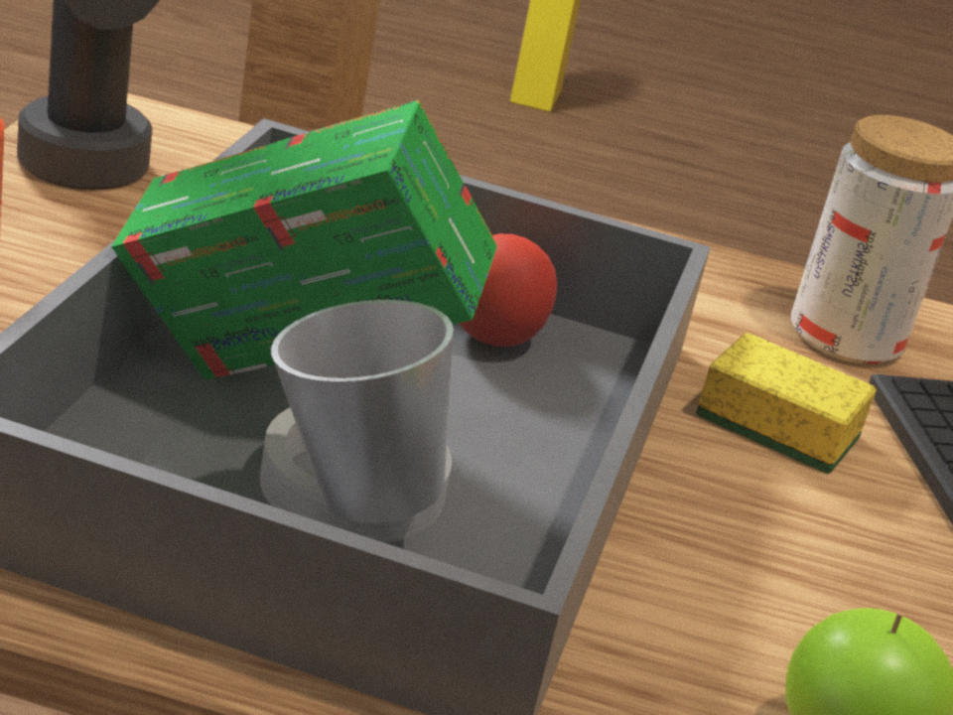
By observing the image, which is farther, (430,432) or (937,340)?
(937,340)

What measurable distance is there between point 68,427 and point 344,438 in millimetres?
187

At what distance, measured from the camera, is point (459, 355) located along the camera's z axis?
1004 millimetres

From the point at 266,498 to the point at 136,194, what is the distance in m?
0.35

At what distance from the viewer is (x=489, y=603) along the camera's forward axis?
2.280 ft

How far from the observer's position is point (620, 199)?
131.48 inches

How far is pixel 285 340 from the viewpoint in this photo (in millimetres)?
787

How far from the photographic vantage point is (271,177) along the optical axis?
85.5 centimetres

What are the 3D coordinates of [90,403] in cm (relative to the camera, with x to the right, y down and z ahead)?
(-20.6, 2.5, 88.9)

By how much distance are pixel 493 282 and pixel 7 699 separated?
3.607 ft

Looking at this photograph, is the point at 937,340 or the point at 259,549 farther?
the point at 937,340

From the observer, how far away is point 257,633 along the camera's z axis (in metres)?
0.74

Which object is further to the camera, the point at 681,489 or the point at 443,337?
the point at 681,489

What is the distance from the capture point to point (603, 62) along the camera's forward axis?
4035mm

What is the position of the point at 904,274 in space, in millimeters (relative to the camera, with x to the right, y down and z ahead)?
(273, -53, 1056)

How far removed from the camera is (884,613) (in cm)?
74.3

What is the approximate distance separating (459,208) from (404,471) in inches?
6.39
